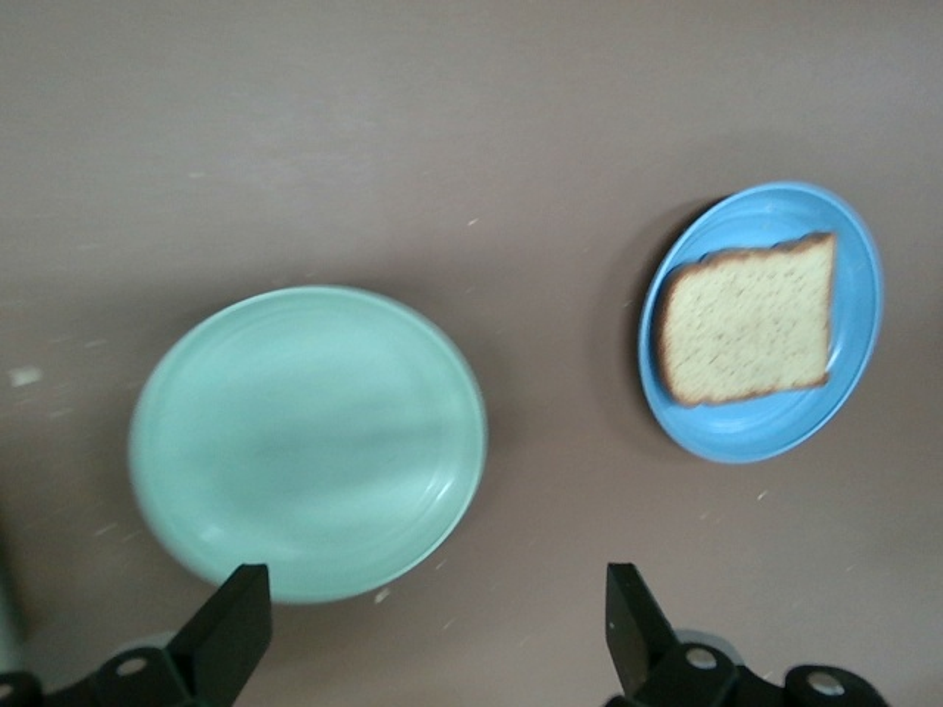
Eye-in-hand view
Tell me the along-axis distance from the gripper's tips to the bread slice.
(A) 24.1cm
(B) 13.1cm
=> A
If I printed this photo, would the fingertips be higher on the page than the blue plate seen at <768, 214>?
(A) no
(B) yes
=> A
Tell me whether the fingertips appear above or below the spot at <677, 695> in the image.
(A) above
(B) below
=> A
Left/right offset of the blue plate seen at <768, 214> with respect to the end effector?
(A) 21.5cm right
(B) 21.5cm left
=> A
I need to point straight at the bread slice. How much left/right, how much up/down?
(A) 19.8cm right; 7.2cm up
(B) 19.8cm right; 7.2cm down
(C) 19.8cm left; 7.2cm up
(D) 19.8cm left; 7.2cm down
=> A
